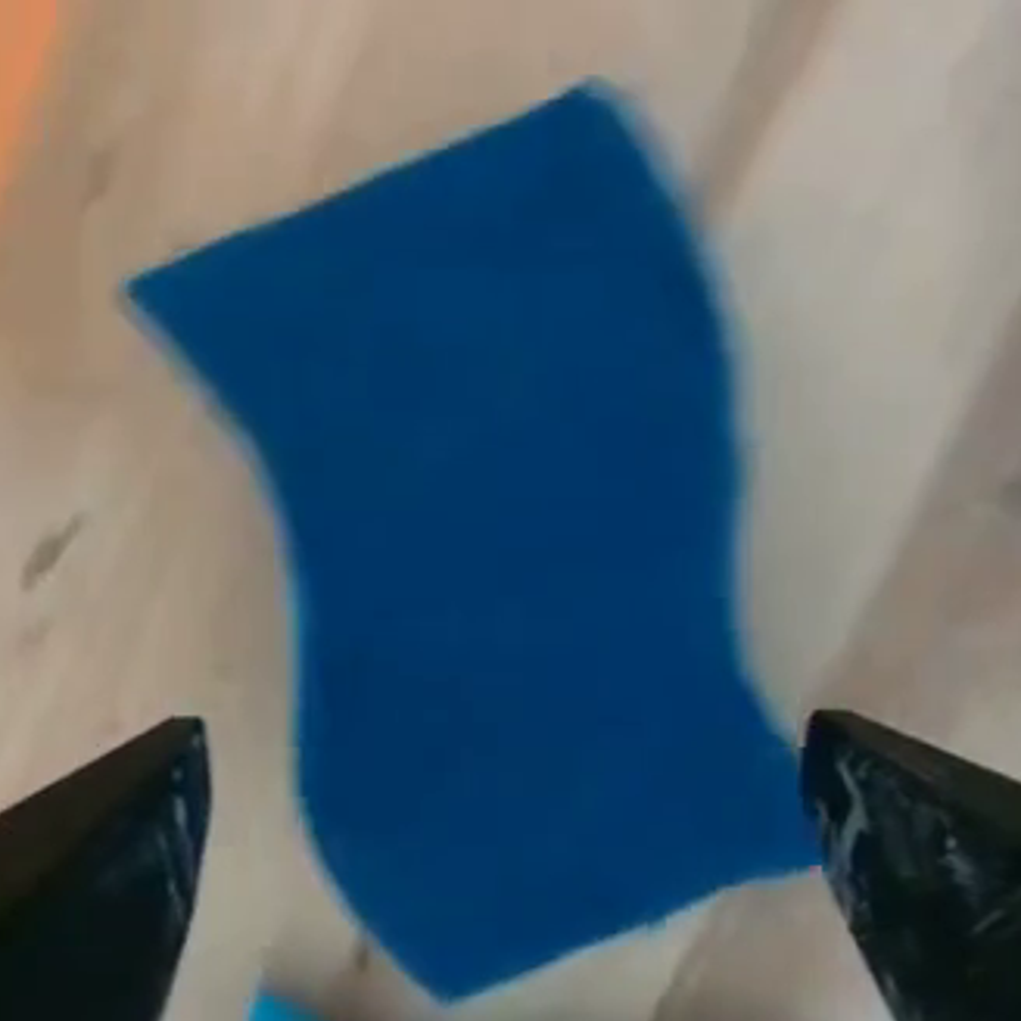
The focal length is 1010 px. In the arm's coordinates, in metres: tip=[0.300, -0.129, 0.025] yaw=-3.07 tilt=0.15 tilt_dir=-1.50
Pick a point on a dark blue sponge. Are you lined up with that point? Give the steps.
Dark blue sponge: pixel (512, 533)
Where the gripper would land: (476, 649)
Error right in the picture ≈ 0.005 m
Error up in the picture ≈ 0.017 m
Picture right, in the arm's axes = (cos(yaw), sin(yaw)) = (cos(-3.07), sin(-3.07)) = (-0.997, -0.072)
Picture up, in the arm's axes = (-sin(yaw), cos(yaw)) = (0.072, -0.997)
Move = error right · picture right + error up · picture up = 0.005 · (-0.997, -0.072) + 0.017 · (0.072, -0.997) = (-0.004, -0.017) m
Goal = tip + move = (0.300, -0.129) + (-0.004, -0.017) = (0.296, -0.146) m
Distance to move = √((-0.004)² + (-0.017)²) = 0.017 m
Lined up (within 0.02 m)? 0.017 < 0.02, so yes
